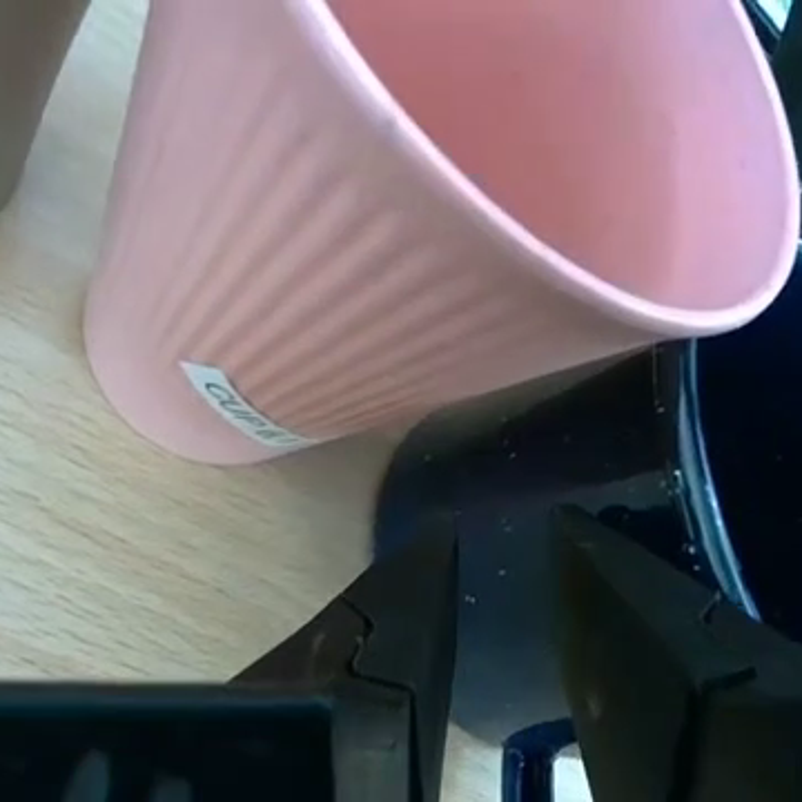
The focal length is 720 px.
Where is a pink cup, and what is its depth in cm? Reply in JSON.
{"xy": [453, 197], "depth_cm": 5.7}
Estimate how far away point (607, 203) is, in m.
0.113
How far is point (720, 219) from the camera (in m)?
0.100
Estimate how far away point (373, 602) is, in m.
0.071
